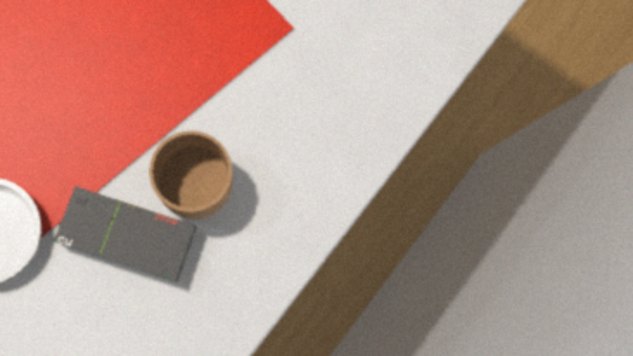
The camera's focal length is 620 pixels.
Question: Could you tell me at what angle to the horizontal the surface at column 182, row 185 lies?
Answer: 0 deg

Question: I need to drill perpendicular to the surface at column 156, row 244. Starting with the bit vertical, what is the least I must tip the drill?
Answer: 0 deg

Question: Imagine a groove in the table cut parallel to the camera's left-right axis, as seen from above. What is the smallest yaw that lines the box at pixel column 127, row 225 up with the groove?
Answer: 17 deg

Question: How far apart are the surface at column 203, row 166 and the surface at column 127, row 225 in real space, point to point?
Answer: 3.3 inches

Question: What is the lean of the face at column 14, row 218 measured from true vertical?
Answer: 90 deg

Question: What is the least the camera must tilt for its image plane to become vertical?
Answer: 76 deg

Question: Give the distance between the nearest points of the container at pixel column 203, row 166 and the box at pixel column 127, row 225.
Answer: 0.2 inches

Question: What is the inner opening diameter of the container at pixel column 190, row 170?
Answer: 2.4 inches

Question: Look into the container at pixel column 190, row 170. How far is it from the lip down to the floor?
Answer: 1.7 inches

